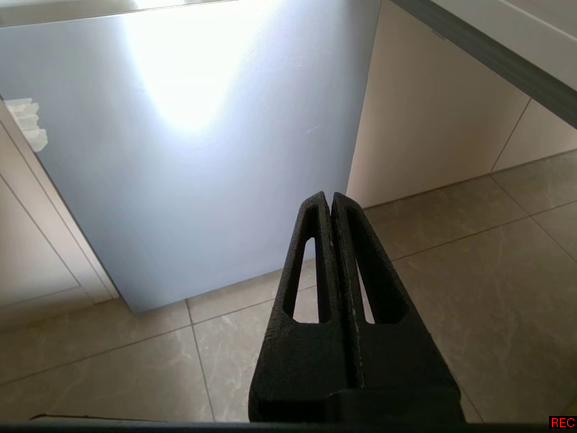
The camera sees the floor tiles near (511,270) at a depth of 1.21 m.
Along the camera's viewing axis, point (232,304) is 1.10 m out.
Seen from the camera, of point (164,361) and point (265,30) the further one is point (164,361).
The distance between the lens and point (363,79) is 0.79 m.
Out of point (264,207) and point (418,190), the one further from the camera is point (418,190).
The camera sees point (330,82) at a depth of 0.76 m.
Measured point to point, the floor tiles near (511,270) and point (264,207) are 0.84 m apart.
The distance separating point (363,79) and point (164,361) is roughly 0.83 m.
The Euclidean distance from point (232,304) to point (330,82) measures 0.66 m.
